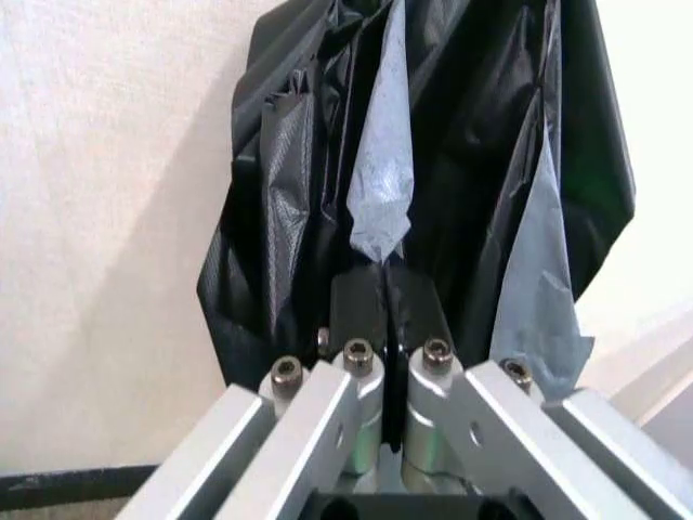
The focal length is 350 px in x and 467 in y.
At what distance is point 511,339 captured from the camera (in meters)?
0.184

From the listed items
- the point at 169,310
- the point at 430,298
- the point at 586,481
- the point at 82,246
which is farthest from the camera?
the point at 169,310

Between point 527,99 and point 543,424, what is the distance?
0.143 m

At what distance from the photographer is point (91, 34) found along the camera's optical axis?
201 millimetres

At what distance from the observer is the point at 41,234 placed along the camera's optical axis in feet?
0.847

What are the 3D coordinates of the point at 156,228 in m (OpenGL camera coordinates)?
(-0.151, 0.020, -0.273)

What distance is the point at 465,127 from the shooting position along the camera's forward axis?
178 millimetres

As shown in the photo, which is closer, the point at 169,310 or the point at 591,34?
the point at 591,34

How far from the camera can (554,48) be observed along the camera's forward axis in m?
0.169

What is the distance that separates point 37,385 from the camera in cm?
33.5

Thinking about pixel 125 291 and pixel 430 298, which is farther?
pixel 125 291

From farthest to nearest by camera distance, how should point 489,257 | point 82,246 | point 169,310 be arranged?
point 169,310
point 82,246
point 489,257

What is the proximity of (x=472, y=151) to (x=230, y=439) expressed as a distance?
15.7 cm

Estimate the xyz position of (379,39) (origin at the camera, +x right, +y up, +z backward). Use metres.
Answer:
(0.013, 0.070, -0.146)

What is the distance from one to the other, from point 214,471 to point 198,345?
313 millimetres

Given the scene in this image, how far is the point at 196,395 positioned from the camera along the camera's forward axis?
39.1cm

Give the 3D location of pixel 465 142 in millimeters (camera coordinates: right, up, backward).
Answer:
(60, 46, -179)

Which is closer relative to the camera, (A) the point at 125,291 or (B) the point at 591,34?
(B) the point at 591,34

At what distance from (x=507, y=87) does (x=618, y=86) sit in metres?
0.187

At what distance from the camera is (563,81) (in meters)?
0.209

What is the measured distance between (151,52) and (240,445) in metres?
0.211

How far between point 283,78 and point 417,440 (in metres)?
0.122

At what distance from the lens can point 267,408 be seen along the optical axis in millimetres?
79
